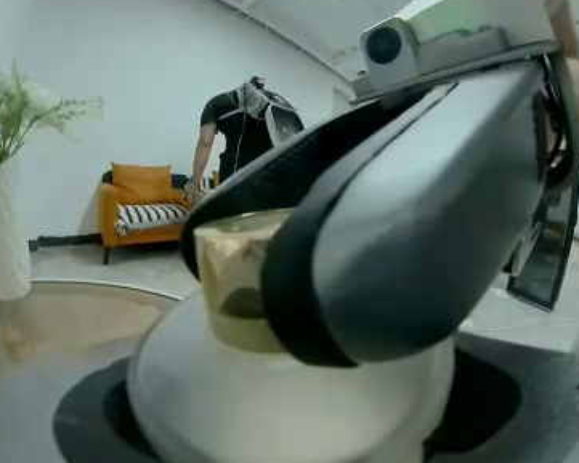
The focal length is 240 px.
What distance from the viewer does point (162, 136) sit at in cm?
211.2

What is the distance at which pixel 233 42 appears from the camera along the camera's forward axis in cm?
235.1

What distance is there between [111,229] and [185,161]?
1161 millimetres

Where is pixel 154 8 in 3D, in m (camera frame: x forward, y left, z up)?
(1.635, 1.361, 2.167)

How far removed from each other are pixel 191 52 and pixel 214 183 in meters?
1.459

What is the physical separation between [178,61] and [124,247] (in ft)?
6.229

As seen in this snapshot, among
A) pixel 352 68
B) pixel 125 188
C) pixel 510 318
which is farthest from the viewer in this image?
pixel 352 68

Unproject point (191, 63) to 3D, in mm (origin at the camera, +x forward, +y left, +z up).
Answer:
(2097, 1048, 1756)

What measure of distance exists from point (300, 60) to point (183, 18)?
6.224 ft

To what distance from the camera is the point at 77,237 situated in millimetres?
1738

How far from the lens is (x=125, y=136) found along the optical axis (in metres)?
1.862

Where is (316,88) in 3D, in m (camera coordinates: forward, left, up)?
(3.591, -0.447, 2.375)

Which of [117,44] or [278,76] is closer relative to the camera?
[117,44]

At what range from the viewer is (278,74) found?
294.1 cm

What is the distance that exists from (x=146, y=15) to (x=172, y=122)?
44.84 inches

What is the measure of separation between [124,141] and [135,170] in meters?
0.328

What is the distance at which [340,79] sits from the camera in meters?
4.058

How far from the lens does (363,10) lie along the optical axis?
2226mm

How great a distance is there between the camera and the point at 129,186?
1.806 m

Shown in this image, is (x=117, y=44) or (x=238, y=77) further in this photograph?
(x=238, y=77)

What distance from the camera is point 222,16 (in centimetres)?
215.1

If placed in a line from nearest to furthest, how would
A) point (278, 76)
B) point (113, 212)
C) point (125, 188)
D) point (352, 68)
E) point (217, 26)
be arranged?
point (113, 212), point (125, 188), point (217, 26), point (278, 76), point (352, 68)
